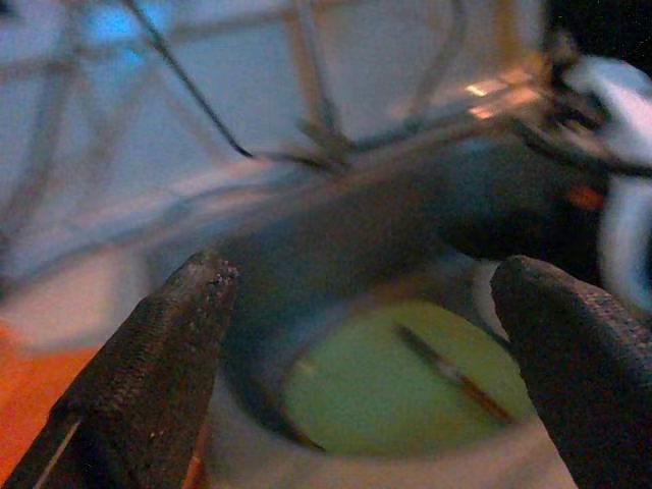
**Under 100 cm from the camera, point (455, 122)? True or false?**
true

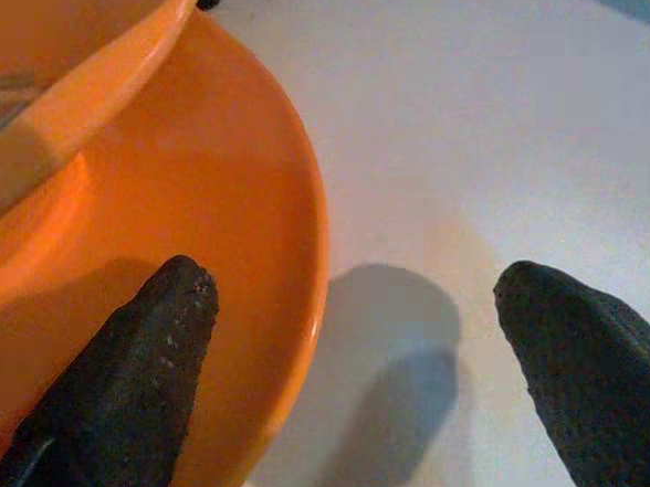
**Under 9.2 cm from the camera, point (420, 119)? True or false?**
false

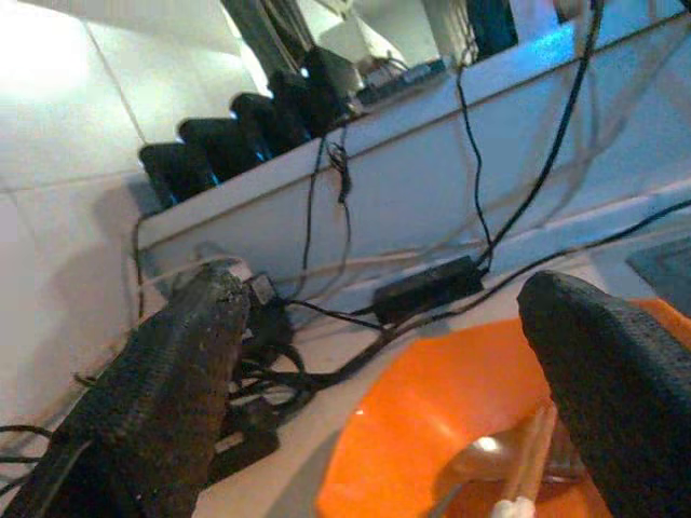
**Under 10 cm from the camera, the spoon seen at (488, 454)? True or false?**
false

